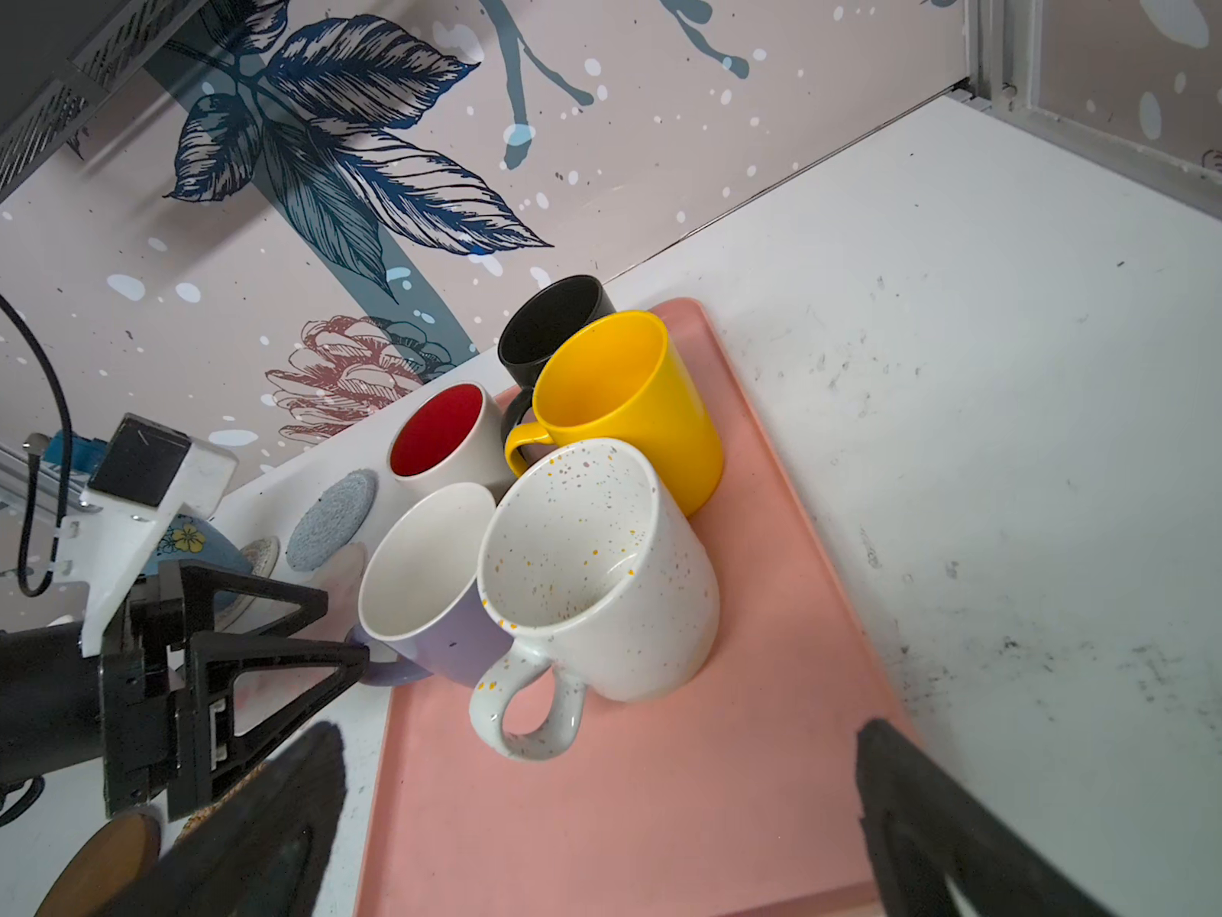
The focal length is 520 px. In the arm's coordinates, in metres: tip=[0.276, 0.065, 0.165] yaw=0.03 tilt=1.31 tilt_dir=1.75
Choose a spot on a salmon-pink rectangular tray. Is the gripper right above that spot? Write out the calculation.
Salmon-pink rectangular tray: at (696, 810)
Spot straight below the gripper: (797, 881)
Gap right in the image ≈ -0.035 m
Gap up in the image ≈ 0.025 m
Image right, in the arm's axes = (cos(yaw), sin(yaw)) = (cos(0.03), sin(0.03)) = (1.000, 0.030)
Image up, in the arm's axes = (-sin(yaw), cos(yaw)) = (-0.030, 1.000)
Move = gap right × image right + gap up × image up = -0.035 × (1.000, 0.030) + 0.025 × (-0.030, 1.000) = (-0.036, 0.024) m
Target = tip + move = (0.276, 0.065) + (-0.036, 0.024) = (0.240, 0.089) m
Distance to move = √((-0.036)² + 0.024²) = 0.043 m
Lined up (within 0.02 m)? 0.043 ≥ 0.02, so no
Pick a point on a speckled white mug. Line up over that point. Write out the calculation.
Speckled white mug: at (580, 587)
Spot straight below the gripper: (797, 881)
Gap right in the image ≈ -0.081 m
Gap up in the image ≈ 0.128 m
Image right, in the arm's axes = (cos(yaw), sin(yaw)) = (cos(0.03), sin(0.03)) = (1.000, 0.030)
Image up, in the arm's axes = (-sin(yaw), cos(yaw)) = (-0.030, 1.000)
Move = gap right × image right + gap up × image up = -0.081 × (1.000, 0.030) + 0.128 × (-0.030, 1.000) = (-0.085, 0.126) m
Target = tip + move = (0.276, 0.065) + (-0.085, 0.126) = (0.191, 0.191) m
Distance to move = √((-0.085)² + 0.126²) = 0.152 m
Lined up already (within 0.02 m)? 0.152 ≥ 0.02, so no
